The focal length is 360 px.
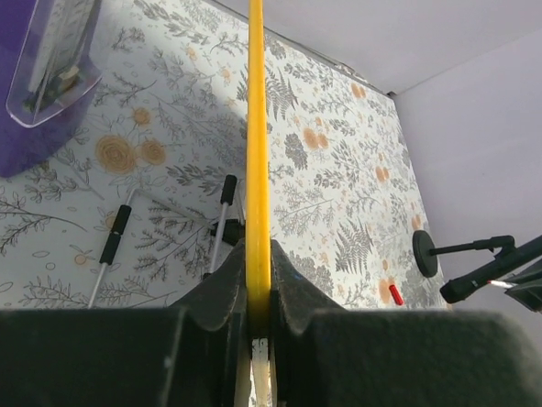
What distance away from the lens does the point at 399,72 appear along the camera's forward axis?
3.103ft

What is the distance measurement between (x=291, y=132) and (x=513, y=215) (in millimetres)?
675

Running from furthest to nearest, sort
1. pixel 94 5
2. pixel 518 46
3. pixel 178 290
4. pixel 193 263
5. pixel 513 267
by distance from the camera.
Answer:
pixel 518 46 → pixel 513 267 → pixel 193 263 → pixel 178 290 → pixel 94 5

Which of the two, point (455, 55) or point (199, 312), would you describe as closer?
point (199, 312)

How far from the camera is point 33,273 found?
10.12 inches

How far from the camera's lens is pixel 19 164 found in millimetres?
246

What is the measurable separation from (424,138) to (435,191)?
0.499 feet

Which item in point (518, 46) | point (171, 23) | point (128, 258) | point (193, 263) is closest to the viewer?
point (128, 258)

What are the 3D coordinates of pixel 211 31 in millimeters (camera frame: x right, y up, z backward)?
(-82, 236, -487)

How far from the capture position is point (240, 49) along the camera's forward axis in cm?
52.9

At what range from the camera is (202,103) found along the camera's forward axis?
17.20 inches

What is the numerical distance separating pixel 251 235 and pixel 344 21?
0.696 m

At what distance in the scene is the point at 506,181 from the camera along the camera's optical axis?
2.977ft

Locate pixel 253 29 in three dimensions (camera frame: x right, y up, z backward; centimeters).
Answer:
(-0.8, 7.5, -15.3)

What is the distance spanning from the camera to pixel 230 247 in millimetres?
409

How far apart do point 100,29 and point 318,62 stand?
57.4 centimetres

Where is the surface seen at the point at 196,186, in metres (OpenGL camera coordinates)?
(-0.082, 0.019, -0.396)

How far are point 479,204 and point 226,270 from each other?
1.011 meters

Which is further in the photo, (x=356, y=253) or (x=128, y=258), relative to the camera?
(x=356, y=253)

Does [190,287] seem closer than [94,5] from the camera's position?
No

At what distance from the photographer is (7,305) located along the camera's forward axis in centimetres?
24.0

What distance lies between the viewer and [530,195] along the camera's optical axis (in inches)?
34.60

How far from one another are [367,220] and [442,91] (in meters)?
0.539
